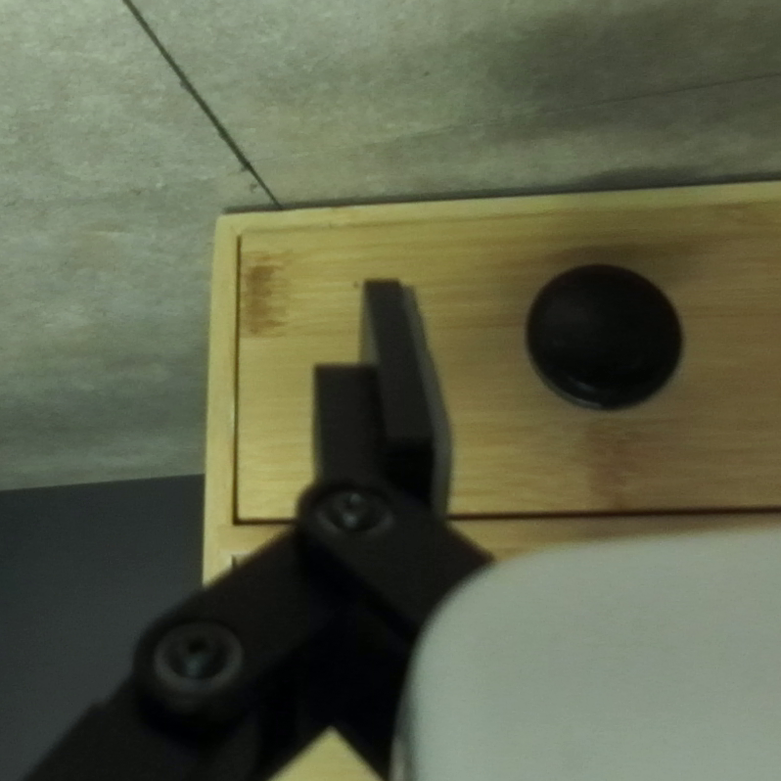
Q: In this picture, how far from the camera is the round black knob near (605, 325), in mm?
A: Roughly 212mm from the viewpoint.
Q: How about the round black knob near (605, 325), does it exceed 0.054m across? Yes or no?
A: no
